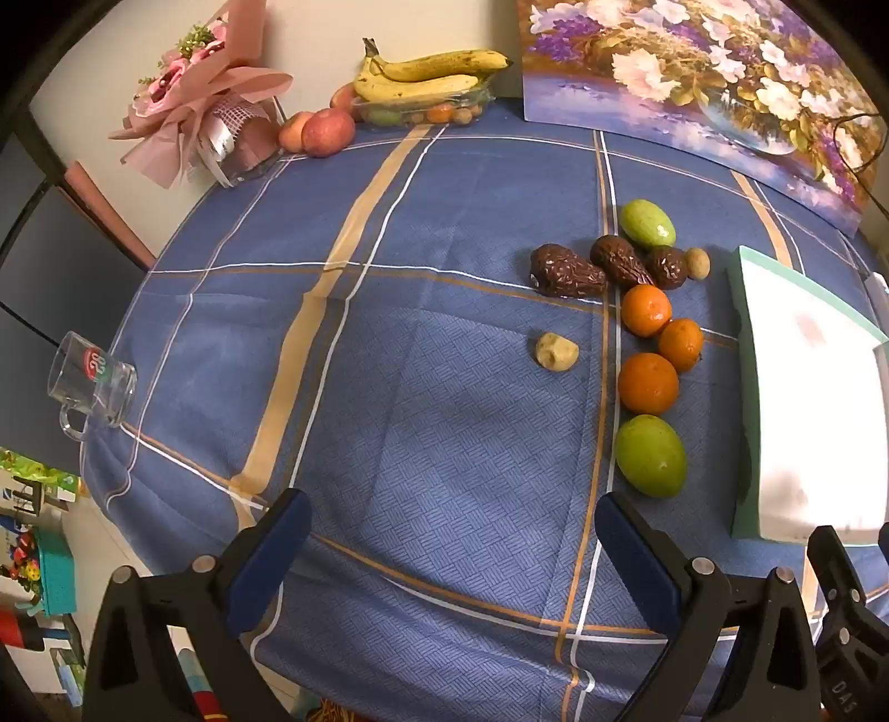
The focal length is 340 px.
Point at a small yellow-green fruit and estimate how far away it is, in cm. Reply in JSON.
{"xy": [557, 354], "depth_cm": 19.0}
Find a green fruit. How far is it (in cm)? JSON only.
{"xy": [649, 452], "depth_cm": 15.0}
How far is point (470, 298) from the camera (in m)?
0.23
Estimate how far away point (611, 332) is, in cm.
20.8
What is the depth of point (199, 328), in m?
0.28
